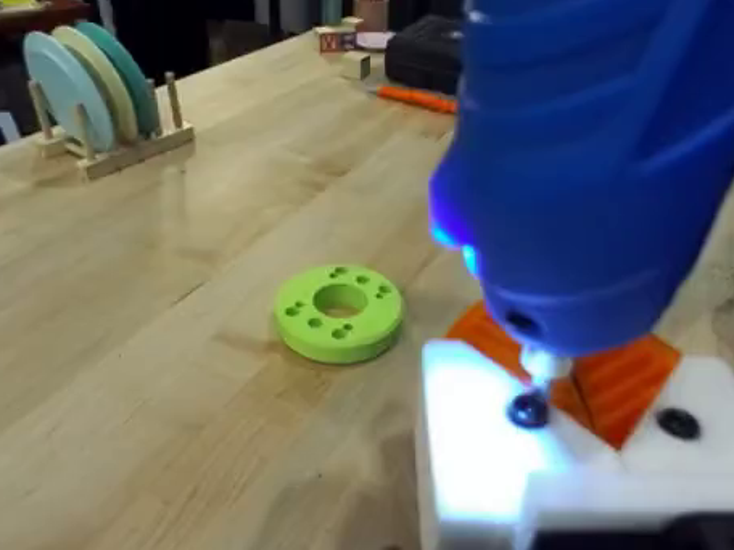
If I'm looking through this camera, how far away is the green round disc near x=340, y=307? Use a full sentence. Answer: The green round disc near x=340, y=307 is at a depth of 42.6 centimetres.
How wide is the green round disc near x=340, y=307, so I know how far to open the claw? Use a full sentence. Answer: From the image, the width of the green round disc near x=340, y=307 is estimated at 8.5 centimetres.
